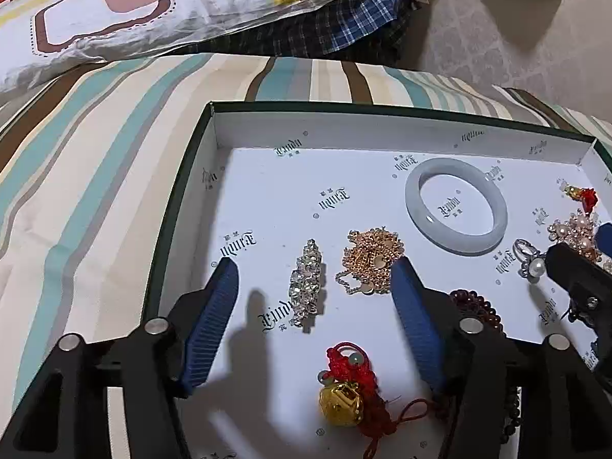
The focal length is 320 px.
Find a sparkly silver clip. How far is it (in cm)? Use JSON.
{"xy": [306, 287], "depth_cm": 14.1}
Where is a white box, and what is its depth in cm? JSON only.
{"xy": [263, 130], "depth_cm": 19.5}
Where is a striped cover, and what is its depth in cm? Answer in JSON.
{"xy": [59, 188], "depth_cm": 16.3}
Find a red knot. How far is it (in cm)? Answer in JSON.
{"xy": [364, 378], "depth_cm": 10.6}
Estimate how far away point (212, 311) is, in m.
0.087
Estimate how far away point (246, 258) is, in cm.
15.0
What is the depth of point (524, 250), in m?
0.163
